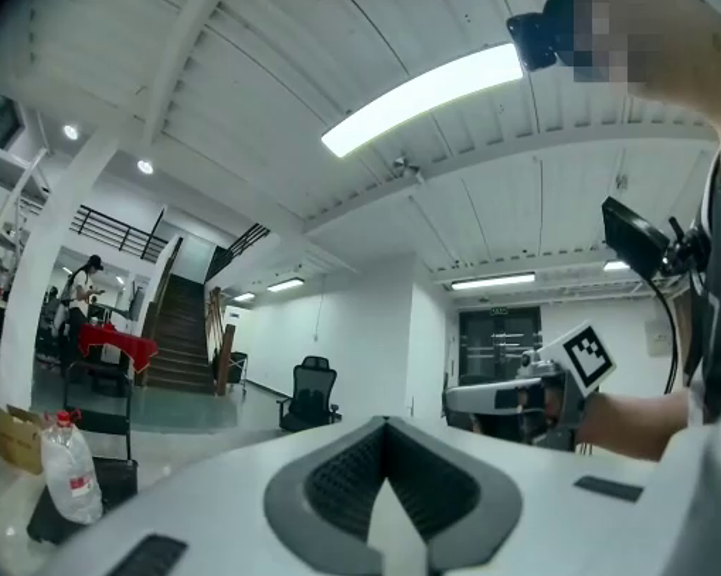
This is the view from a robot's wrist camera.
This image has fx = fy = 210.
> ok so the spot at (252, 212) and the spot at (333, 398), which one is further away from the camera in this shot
spot at (333, 398)
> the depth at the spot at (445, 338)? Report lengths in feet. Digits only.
12.9
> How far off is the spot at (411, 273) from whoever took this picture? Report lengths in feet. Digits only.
10.2
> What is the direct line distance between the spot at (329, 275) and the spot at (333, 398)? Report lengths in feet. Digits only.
7.7
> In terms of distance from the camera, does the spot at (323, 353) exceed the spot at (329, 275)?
no
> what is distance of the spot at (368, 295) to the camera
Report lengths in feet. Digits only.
11.4
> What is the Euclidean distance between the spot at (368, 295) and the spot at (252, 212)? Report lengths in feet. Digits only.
6.7
